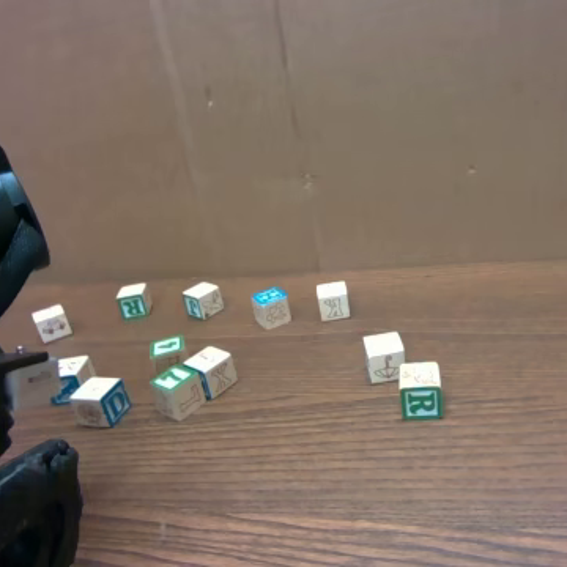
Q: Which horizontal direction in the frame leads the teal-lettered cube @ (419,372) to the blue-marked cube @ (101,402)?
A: Left
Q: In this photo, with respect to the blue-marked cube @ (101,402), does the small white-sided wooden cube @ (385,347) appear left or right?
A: Right
